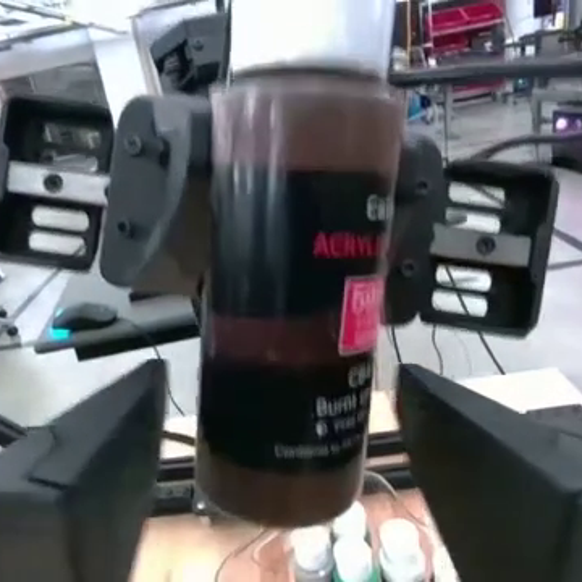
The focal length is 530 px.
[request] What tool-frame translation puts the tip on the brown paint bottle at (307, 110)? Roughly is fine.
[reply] Right 0.00m, up 0.05m, back 0.00m
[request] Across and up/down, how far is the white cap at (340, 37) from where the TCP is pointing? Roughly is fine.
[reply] Right 0.01m, up 0.07m
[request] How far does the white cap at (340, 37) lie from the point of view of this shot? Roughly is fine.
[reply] 0.09m
